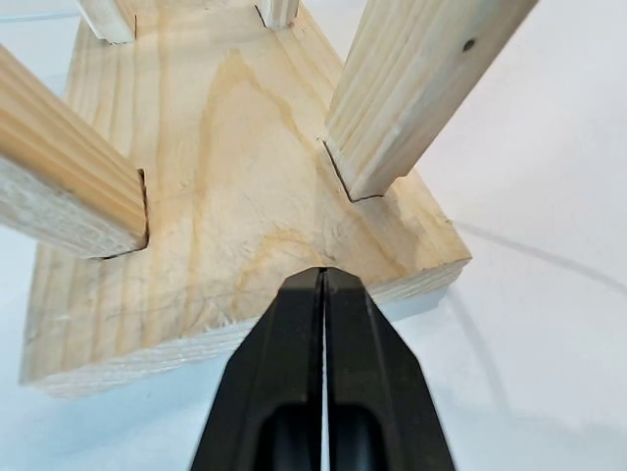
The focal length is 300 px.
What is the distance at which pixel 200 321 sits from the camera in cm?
9.4

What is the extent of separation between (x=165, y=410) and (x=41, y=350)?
45mm

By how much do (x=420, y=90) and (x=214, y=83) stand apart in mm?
117

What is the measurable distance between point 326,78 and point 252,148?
61mm

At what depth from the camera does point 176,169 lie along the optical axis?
0.13 meters

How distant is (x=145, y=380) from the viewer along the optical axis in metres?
0.12

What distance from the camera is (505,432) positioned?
10.8 cm

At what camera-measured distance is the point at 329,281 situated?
0.268 feet

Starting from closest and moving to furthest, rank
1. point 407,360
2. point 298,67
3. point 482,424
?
point 407,360
point 482,424
point 298,67

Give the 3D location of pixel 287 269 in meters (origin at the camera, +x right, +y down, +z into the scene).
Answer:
(-0.011, 0.004, 0.104)

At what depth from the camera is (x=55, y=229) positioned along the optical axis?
0.09 m

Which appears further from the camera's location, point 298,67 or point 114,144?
point 298,67

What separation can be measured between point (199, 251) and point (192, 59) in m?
0.12

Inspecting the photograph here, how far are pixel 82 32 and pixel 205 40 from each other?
8.8 cm

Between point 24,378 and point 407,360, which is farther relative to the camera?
point 24,378

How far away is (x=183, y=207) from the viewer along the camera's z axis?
116 millimetres

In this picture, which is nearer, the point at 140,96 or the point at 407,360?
the point at 407,360

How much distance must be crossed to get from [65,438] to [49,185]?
91mm

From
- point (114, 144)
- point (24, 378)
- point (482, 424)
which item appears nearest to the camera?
point (24, 378)

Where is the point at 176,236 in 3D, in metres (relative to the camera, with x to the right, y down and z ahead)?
(-0.053, -0.007, 0.109)

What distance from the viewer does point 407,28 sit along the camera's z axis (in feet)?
0.26

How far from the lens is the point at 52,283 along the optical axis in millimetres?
102

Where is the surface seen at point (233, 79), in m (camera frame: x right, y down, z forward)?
(-0.045, -0.092, 0.154)
